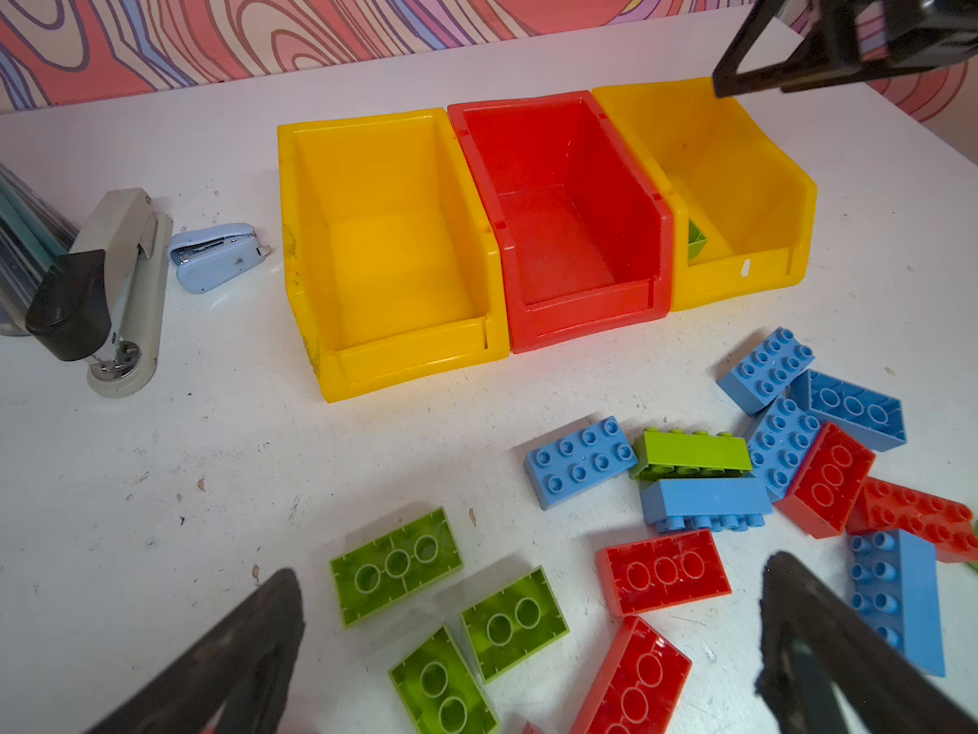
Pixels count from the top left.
Q1. How long is the red lego at (662,572) in reality?
[A] 3.3 cm [B] 14.9 cm [C] 7.0 cm [D] 1.6 cm
A1. [C] 7.0 cm

Q2. Next, the distance between the small blue stapler at (213,253) and the green brick at (413,556).
[A] 24.7 cm [B] 53.5 cm
A2. [A] 24.7 cm

Q3. How far away from the viewer does the small blue stapler sit?
[A] 29.8 cm [B] 20.9 cm
A3. [A] 29.8 cm

